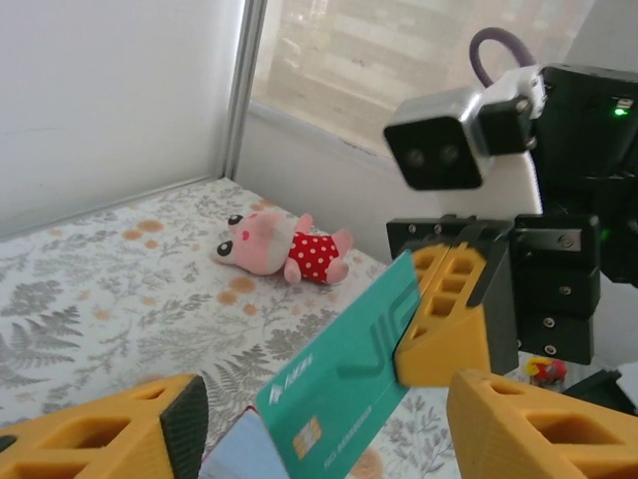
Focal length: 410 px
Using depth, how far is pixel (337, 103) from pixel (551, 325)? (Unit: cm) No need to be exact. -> Best guess: 73 cm.
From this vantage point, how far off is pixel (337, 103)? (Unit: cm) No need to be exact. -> That's 84 cm.
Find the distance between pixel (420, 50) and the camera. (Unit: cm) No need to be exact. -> Its depth is about 72 cm.
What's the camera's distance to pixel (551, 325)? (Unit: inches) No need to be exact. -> About 7 in from the camera.
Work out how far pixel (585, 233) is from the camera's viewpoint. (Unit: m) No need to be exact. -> 0.18 m, roughly.
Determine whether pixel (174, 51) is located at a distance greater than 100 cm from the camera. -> No.
